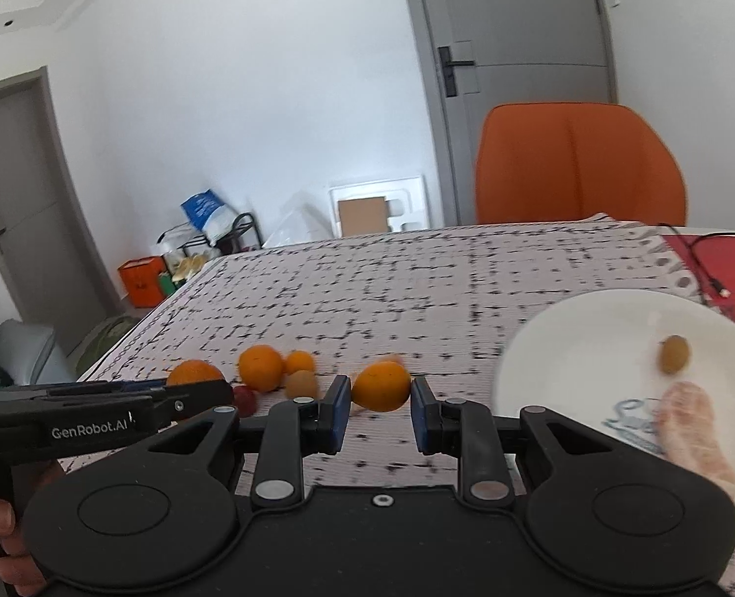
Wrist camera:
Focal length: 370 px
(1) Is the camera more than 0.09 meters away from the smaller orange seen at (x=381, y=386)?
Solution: Yep.
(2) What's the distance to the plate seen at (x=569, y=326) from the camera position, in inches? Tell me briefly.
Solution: The camera is separated from the plate seen at (x=569, y=326) by 9.0 inches.
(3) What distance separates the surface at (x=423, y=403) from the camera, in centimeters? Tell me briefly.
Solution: From where the picture was taken, the surface at (x=423, y=403) is about 10.5 centimeters away.
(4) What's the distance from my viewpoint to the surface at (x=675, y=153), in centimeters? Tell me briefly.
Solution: Relative to the camera, the surface at (x=675, y=153) sits at a depth of 82.6 centimeters.
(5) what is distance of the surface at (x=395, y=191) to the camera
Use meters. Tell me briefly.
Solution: The distance from the camera to the surface at (x=395, y=191) is 1.668 meters.
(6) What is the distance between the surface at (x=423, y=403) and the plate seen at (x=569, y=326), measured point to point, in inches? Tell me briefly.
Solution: The straight-line distance between the surface at (x=423, y=403) and the plate seen at (x=569, y=326) is 7.0 inches.
